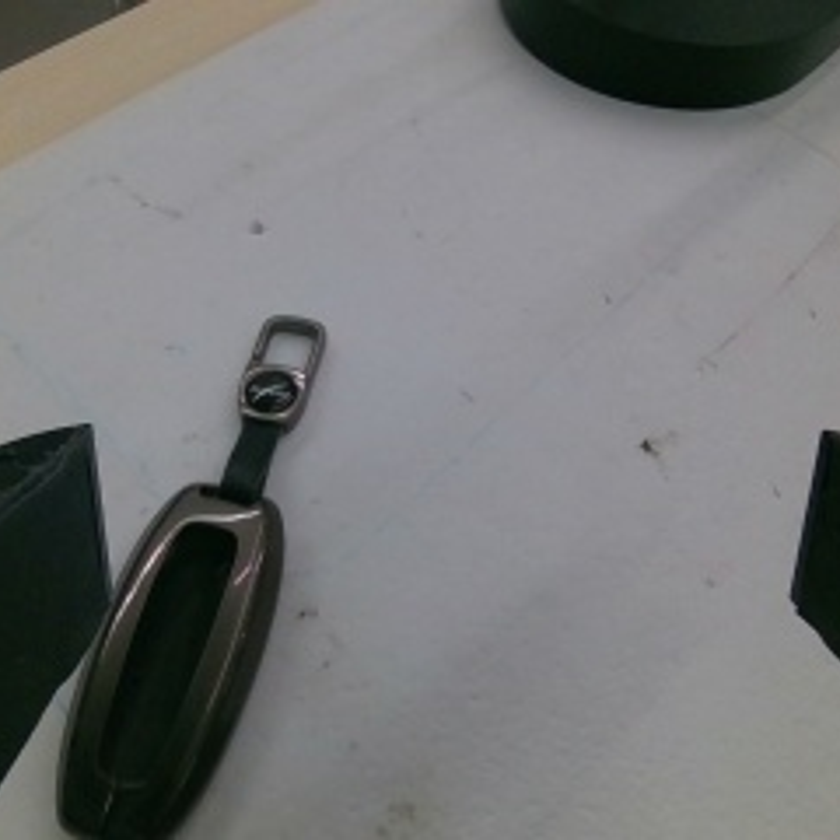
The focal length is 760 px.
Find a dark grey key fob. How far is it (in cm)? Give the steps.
Position in the image: (173, 673)
Edge pixels: (133, 554), (274, 608)
Size in the image = sqrt((274 - 133)^2 + (608 - 554)^2) = 151 px
Physical size ≈ 3.9 cm
Depth = focal length * physical size / size in the image = 760 * 3.9 / 151 = 19.6 cm
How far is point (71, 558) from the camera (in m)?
0.083
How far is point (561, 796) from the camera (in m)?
0.182
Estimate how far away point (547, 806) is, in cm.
18.1
